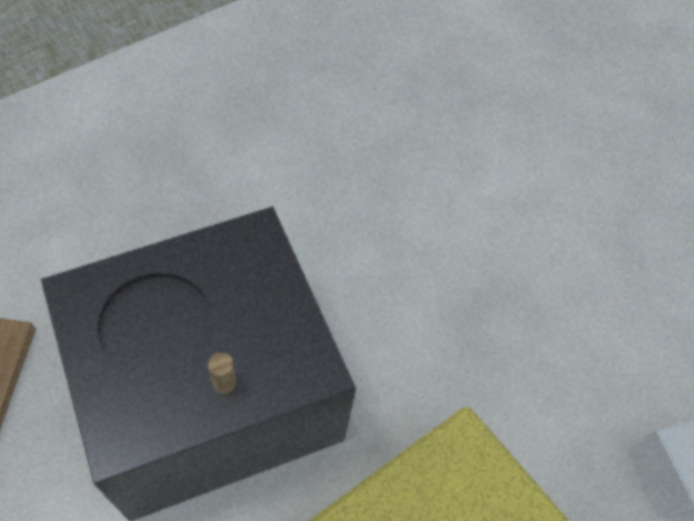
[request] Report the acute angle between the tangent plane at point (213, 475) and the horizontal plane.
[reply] 90°
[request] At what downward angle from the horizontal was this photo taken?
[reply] 58°
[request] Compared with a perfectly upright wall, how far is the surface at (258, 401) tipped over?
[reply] 90°
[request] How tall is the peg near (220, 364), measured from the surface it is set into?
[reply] 0.015 metres
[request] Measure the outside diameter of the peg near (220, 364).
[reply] 0.008 metres
